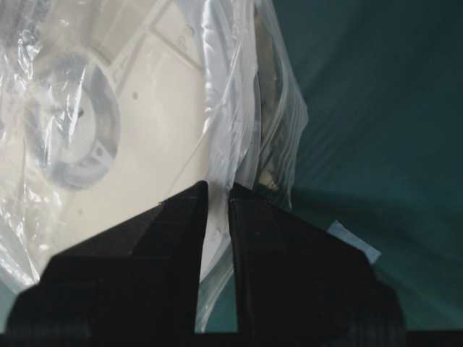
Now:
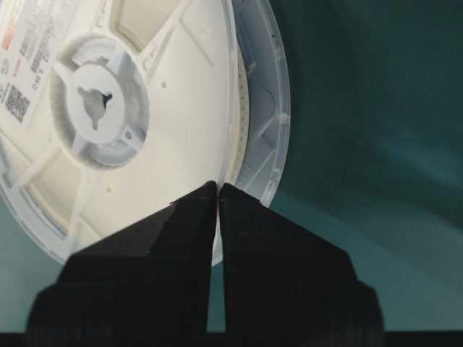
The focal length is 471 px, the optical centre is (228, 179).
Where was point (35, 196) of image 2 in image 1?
out of view
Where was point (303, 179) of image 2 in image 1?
out of view
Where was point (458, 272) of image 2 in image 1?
out of view
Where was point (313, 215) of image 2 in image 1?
out of view
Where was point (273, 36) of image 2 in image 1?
out of view
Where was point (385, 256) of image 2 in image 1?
out of view
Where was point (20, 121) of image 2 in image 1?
out of view
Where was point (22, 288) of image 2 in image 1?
out of view
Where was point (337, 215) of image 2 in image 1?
out of view
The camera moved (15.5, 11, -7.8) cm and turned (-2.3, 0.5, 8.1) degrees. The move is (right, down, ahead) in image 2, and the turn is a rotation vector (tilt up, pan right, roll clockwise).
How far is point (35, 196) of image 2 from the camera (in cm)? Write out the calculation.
In image 1: out of view, so can't triangulate
Estimated depth ≈ 23.8 cm
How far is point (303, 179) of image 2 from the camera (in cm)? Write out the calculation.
In image 1: out of view, so can't triangulate
Estimated depth ≈ 17.1 cm
